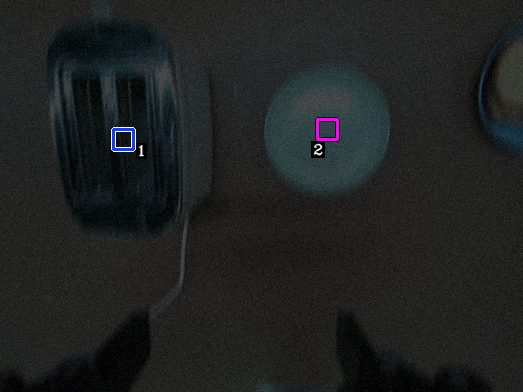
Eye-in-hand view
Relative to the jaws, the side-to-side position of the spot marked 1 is 157 mm left.
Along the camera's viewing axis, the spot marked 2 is 520 mm out.
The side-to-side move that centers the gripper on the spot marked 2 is 113 mm right.
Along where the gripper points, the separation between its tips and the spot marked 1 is 220 mm.
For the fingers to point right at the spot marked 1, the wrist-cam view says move up.
